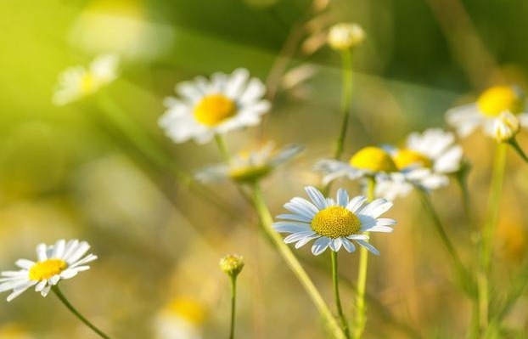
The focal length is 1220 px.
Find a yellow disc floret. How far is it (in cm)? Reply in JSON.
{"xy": [335, 223], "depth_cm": 22.3}
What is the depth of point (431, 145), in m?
0.29
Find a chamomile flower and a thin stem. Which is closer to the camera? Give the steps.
Chamomile flower: pixel (333, 221), depth ≈ 22.3 cm
Thin stem: pixel (489, 235), depth ≈ 27.2 cm
Comparison: 22.3 < 27.2
Closer: chamomile flower
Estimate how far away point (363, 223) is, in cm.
22.7
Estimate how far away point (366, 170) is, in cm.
25.5
